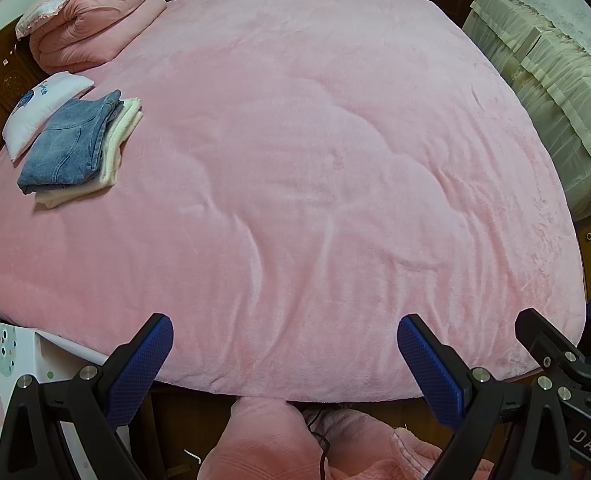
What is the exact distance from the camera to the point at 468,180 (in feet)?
1.427

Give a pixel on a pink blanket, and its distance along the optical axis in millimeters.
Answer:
(306, 155), 459 millimeters

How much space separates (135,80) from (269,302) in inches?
30.09

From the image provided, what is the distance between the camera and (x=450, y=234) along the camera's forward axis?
39.7cm

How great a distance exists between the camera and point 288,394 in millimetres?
340

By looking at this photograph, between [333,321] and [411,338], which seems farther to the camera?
[333,321]

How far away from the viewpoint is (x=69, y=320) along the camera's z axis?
349 millimetres

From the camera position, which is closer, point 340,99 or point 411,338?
point 411,338

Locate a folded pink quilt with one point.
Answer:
(88, 22)

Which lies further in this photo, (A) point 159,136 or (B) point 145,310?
(A) point 159,136

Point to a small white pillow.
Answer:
(42, 105)

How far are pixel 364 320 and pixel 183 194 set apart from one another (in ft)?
1.177

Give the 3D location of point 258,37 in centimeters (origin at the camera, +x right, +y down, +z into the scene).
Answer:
(-10.6, -62.2, 65.0)

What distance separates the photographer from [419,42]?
64.8 cm

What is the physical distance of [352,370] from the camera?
0.336 m

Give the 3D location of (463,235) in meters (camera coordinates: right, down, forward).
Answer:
(0.287, -0.009, 0.396)

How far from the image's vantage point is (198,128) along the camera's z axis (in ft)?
1.630

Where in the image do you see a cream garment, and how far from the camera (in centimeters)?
(111, 151), 44.1 centimeters

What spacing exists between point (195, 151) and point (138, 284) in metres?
0.269

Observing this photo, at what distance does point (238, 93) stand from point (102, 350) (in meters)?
0.584

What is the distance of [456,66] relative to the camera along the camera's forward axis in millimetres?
597
